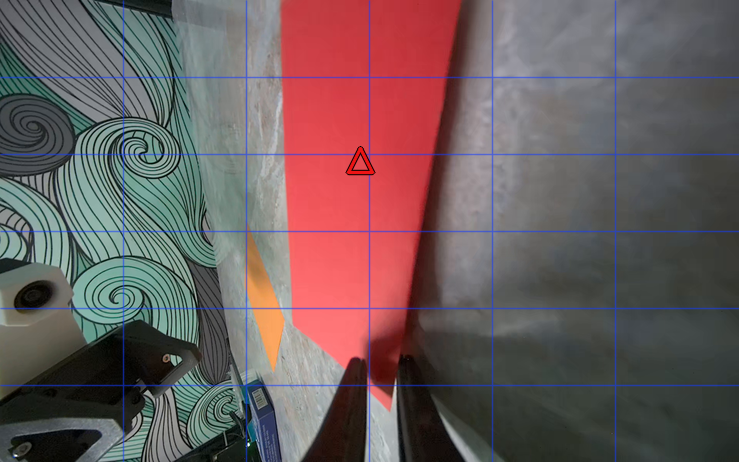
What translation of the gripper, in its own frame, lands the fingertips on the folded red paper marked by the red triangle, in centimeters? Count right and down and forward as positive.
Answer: (-1, -7, 2)
